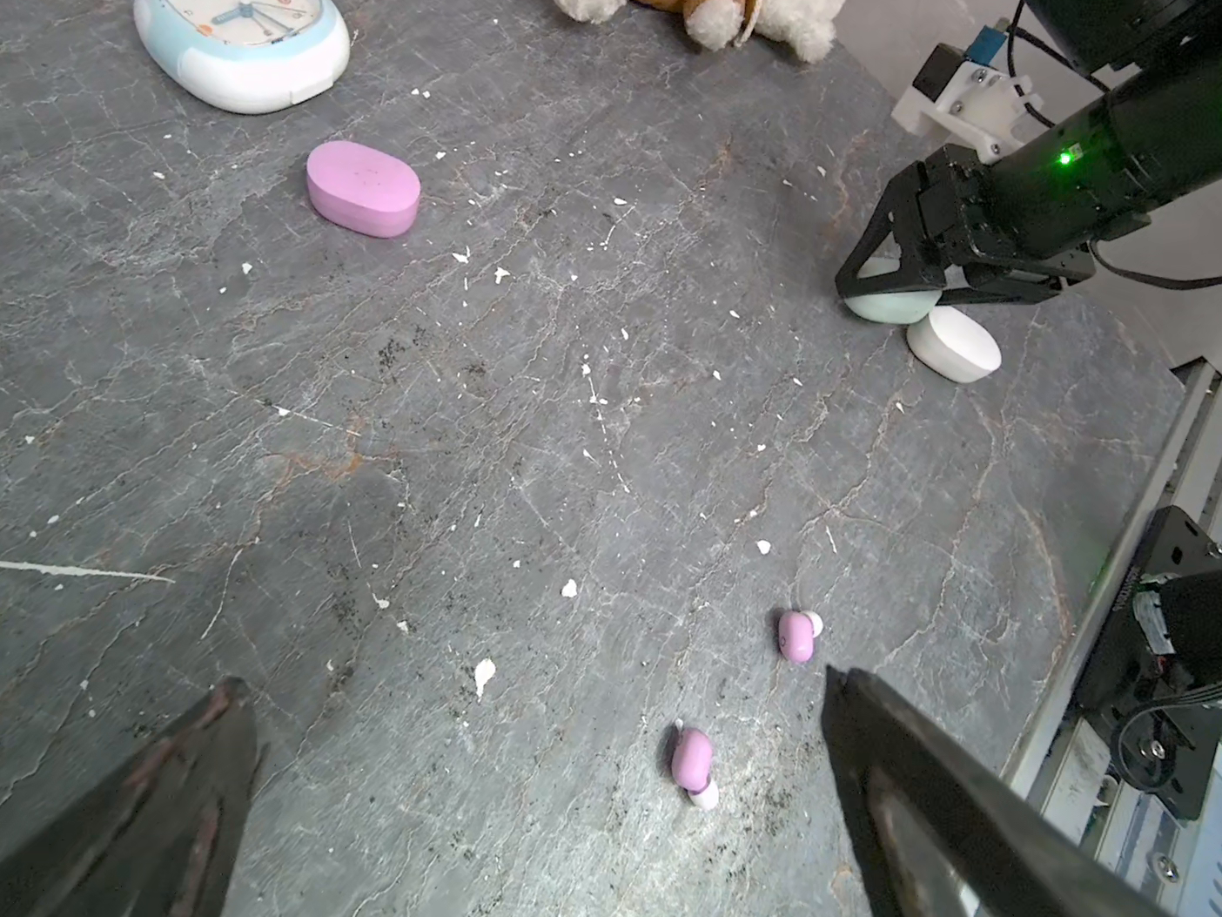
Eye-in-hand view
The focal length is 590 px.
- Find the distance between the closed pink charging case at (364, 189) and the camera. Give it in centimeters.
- Approximately 31.0 centimeters.
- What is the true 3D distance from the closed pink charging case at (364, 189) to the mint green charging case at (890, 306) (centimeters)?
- Approximately 34.0 centimeters.
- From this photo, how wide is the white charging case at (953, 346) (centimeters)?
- Approximately 5.7 centimeters.
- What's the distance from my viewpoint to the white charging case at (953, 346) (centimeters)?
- Approximately 40.0 centimeters.
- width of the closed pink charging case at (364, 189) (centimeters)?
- Approximately 6.0 centimeters.
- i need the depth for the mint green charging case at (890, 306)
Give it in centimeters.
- Approximately 39.1 centimeters.
